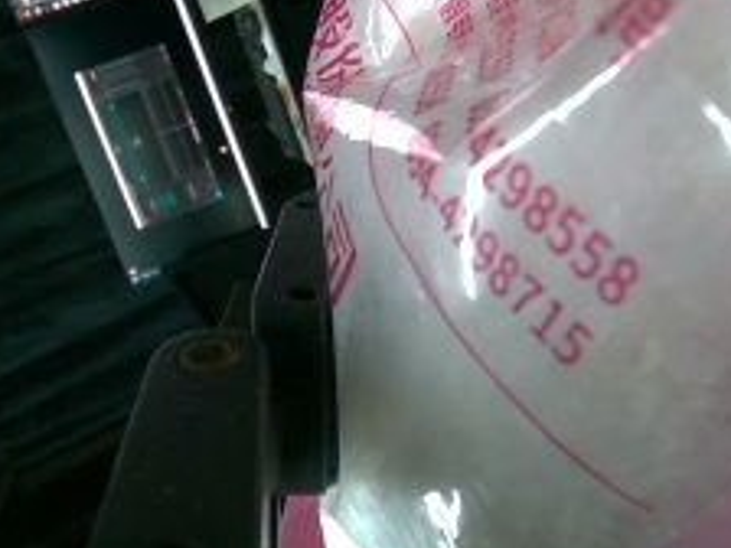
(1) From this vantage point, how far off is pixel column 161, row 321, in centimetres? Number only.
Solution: 241.4
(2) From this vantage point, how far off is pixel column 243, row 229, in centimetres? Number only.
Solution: 186.6
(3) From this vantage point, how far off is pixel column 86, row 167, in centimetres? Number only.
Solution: 180.9
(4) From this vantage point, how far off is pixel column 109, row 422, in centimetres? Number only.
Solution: 250.1
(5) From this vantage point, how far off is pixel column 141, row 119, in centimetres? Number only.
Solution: 176.9
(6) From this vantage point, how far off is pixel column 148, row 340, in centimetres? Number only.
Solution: 243.0
